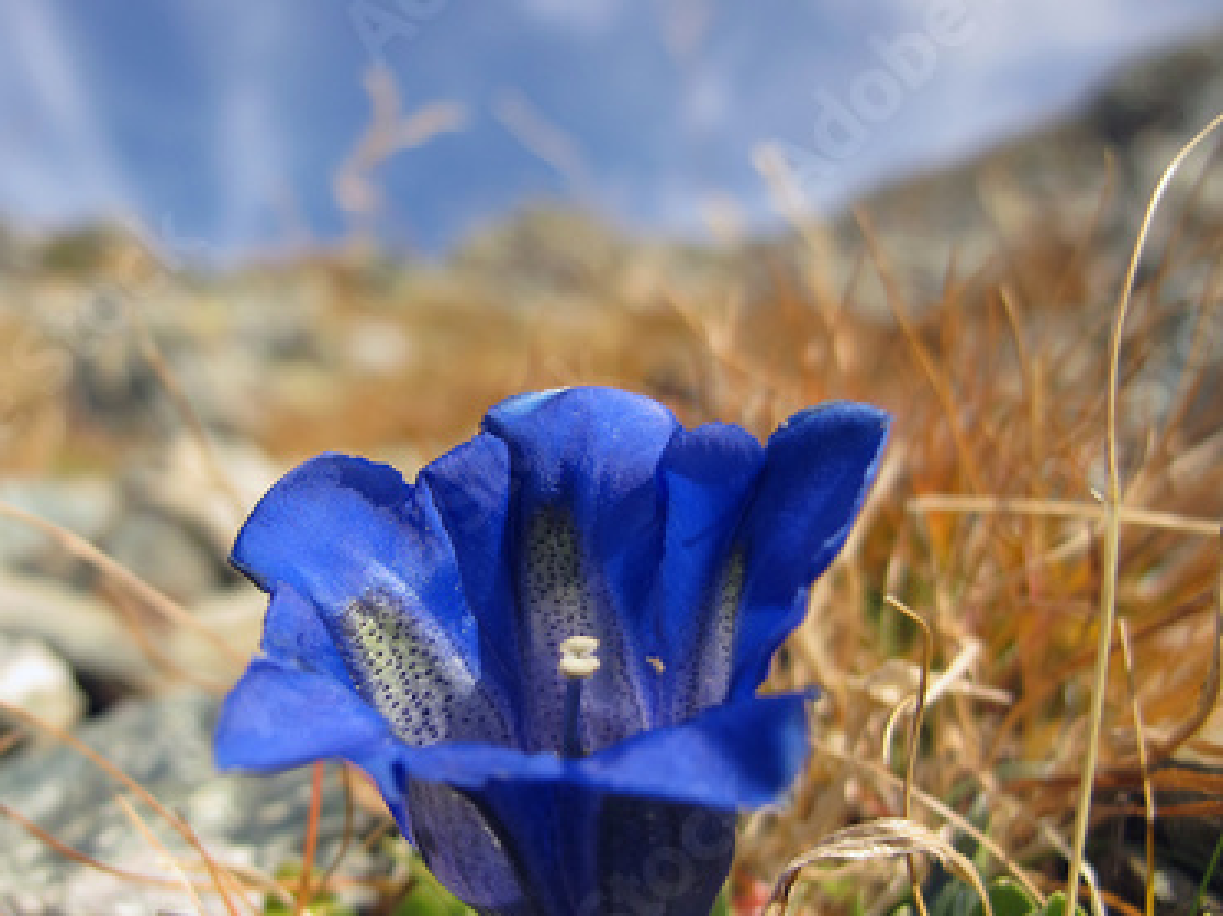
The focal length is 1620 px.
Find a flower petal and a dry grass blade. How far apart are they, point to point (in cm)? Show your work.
Flower petal: pixel (651, 759), depth ≈ 10.5 cm
Dry grass blade: pixel (1105, 634), depth ≈ 12.4 cm
Difference in the image plane ≈ 3.8 cm
Depth difference = 12.4 − 10.5 = 1.9 cm
Straight-line distance = √(difference in the image plane² + depth difference²) = √(3.8² + 1.9²) = 4.2 cm
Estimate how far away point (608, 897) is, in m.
0.130
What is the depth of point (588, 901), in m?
0.130
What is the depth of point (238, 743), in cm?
10.4
